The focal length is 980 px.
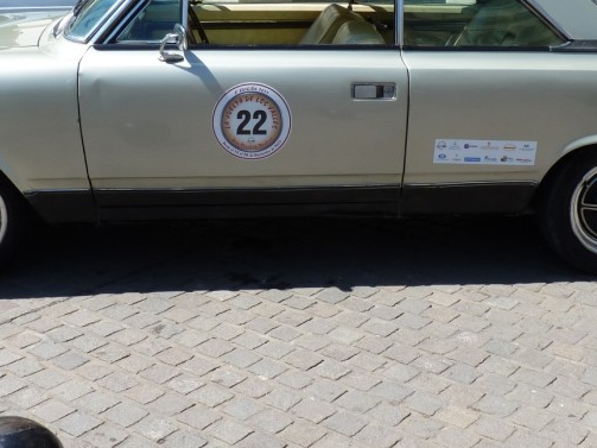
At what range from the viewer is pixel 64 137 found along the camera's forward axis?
4283mm

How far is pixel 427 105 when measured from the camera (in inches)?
170

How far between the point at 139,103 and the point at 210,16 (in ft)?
2.89

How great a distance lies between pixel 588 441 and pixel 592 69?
69.6 inches

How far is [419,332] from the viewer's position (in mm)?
4147

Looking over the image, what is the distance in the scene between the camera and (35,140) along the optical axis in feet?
14.0

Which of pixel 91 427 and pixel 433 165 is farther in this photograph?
pixel 433 165

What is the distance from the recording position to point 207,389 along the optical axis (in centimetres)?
371

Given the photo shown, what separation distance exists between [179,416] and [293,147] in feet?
4.45

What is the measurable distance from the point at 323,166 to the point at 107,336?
1185mm

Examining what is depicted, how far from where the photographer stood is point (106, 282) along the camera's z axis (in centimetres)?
465

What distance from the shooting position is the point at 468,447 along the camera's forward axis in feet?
11.0

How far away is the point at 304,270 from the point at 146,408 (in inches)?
55.0

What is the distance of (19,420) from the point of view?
118 inches

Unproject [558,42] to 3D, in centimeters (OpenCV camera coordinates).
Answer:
(120, -83, 443)

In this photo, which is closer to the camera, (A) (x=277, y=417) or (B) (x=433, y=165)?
(A) (x=277, y=417)

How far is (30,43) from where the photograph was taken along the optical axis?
15.1 ft

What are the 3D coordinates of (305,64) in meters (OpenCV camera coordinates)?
(0.03, -0.70, 4.29)

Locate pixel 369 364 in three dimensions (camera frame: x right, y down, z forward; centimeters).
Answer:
(28, 54, 388)

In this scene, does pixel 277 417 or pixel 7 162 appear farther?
pixel 7 162

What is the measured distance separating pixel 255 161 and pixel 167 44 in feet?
2.10
